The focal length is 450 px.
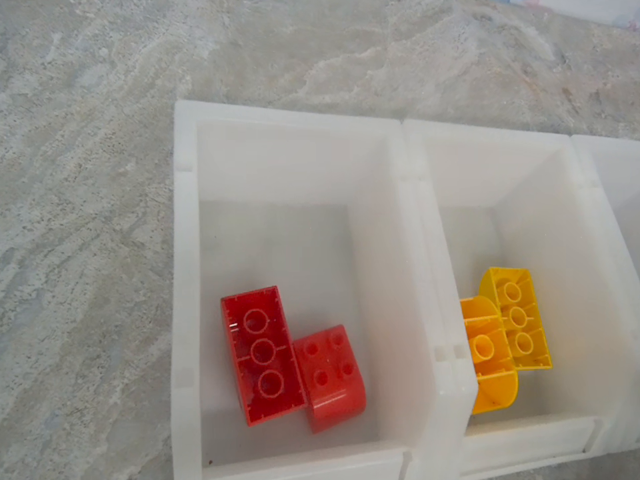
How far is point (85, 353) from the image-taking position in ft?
0.79

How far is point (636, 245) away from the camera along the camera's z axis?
34.6cm

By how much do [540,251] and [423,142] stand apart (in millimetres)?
110

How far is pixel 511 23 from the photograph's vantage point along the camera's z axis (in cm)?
45.2

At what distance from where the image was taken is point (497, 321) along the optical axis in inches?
10.12

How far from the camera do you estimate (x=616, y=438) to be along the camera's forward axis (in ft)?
0.82

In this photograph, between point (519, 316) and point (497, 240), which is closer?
point (519, 316)

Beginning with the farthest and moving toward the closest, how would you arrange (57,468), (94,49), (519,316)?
(94,49)
(519,316)
(57,468)

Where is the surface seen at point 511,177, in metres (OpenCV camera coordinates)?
(0.133, -0.040, 0.305)

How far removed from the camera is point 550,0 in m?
0.50

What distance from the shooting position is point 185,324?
0.18 meters

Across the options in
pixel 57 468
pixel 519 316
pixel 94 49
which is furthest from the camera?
pixel 94 49

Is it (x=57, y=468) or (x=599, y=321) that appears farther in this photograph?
(x=599, y=321)

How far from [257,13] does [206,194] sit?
6.63 inches

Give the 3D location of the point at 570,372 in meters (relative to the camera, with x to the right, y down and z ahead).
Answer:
(0.152, 0.075, 0.262)

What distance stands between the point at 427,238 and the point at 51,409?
0.20m

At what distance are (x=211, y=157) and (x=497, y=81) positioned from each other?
0.29 metres

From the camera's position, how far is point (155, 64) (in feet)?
1.07

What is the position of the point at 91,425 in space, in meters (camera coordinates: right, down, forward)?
(-0.114, 0.087, 0.230)

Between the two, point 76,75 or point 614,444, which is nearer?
point 614,444

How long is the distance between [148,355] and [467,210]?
23.7 centimetres

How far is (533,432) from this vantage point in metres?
0.23

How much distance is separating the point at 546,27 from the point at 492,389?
1.272 ft
